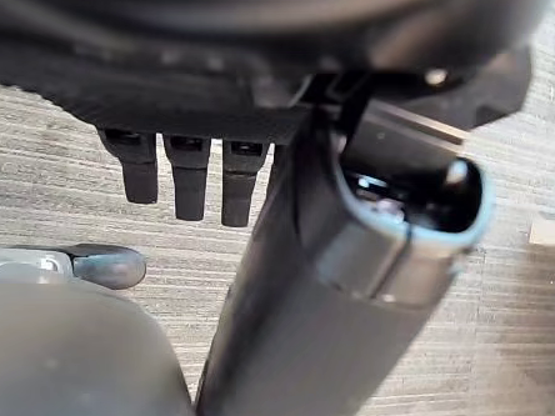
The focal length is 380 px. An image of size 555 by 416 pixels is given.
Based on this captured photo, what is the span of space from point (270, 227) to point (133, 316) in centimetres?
8.7

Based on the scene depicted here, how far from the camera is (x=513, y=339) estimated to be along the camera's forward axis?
2.838 ft

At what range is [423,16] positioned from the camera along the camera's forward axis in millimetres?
46

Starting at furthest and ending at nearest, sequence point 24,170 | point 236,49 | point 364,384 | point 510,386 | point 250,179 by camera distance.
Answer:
point 510,386 > point 24,170 > point 250,179 > point 364,384 > point 236,49

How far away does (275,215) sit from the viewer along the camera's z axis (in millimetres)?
68

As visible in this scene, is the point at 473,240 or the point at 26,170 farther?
the point at 26,170

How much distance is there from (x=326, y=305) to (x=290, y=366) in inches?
0.77

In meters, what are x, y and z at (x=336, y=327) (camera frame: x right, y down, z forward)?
(0.010, 0.021, 0.065)

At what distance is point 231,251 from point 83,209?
24.1cm

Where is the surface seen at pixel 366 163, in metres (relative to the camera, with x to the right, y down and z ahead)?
(0.014, -0.007, 0.062)

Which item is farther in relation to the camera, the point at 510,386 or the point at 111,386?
the point at 510,386

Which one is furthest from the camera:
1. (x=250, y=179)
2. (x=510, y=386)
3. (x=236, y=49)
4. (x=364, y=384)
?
(x=510, y=386)

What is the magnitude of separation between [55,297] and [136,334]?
0.096 ft

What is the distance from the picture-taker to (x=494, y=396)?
83.3cm

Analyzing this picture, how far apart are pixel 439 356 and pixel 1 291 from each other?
837mm

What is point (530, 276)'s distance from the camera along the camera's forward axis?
896mm

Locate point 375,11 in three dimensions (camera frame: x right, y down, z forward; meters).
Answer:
(0.011, -0.022, 0.045)

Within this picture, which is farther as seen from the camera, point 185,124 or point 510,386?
point 510,386

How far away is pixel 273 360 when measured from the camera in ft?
0.249

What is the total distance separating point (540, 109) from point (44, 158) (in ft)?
3.434

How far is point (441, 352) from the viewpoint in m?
0.786

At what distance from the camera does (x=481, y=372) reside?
0.823m

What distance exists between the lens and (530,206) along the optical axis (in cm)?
90.7
